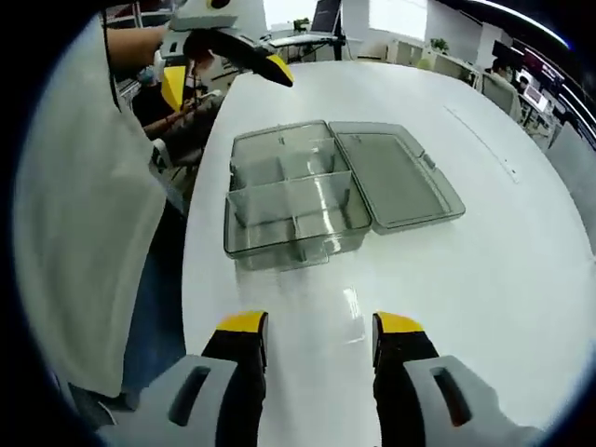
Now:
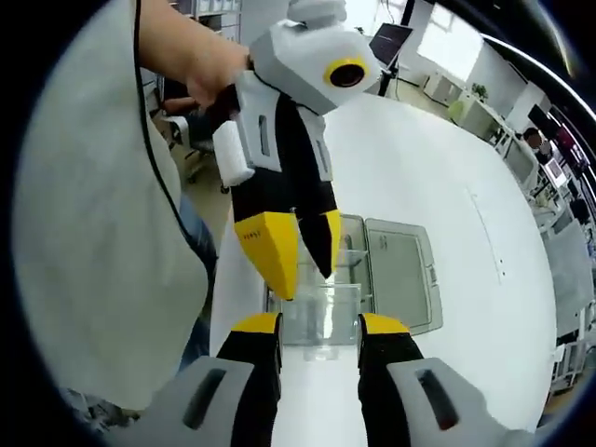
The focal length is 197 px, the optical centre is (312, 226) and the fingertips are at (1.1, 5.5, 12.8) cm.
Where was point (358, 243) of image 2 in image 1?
[327, 142]
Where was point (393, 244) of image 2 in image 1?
[368, 141]
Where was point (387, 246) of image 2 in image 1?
[362, 142]
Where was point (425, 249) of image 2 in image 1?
[410, 143]
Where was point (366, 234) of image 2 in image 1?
[333, 134]
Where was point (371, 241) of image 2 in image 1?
[340, 139]
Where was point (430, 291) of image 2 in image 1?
[433, 176]
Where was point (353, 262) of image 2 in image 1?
[327, 161]
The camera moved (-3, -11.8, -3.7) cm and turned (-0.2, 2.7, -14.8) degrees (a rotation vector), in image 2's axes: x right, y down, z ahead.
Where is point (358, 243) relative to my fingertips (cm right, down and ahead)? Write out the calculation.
Match in image 1: (327, 142)
Lens distortion: small
Without the rotation = (327, 142) rotated by (0.2, -2.7, 14.8) degrees = (339, 147)
Parallax in y = 147 - 243 = -96 px
Pixels from centre = 147 - 226 = -79 px
Depth = (focal length * move down - pixels from centre * move ahead) / parallax = (197 * (-11.8) - (-79) * (-3.7)) / (-96) = (-2324.6 - 292.3) / (-96) = -2616.9 / (-96) = 27.3 cm
Right of the camera ≈ 6.5 cm
Down from the camera ≈ 2.4 cm
From the fingertips = (right, down, depth) - fingertips = (6.5, 2.4, 27.3) - (1.1, 5.5, 12.8) = (5.4, -3.1, 14.5) cm
Between the fingers? no
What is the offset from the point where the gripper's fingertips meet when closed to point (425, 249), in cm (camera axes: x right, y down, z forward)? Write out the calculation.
Match in image 1: (410, 143)
Lens distortion: too large to triangulate
Depth ≈ 27.6 cm
Right of the camera ≈ 17.9 cm
Down from the camera ≈ 3.5 cm
From the fingertips = (right, down, depth) - fingertips = (17.9, 3.5, 27.6) - (1.1, 5.5, 12.8) = (16.8, -2.0, 14.8) cm
Between the fingers? no
